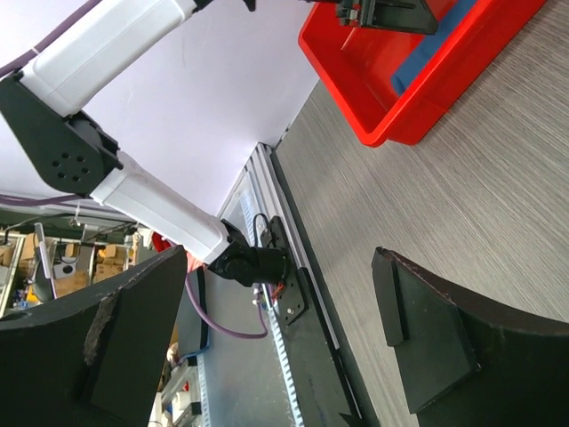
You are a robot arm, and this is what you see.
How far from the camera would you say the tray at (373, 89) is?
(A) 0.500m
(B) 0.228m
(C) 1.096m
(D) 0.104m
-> (A) 0.500m
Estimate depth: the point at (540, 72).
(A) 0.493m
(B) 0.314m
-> (B) 0.314m
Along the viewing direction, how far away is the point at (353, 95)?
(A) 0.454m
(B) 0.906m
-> (A) 0.454m
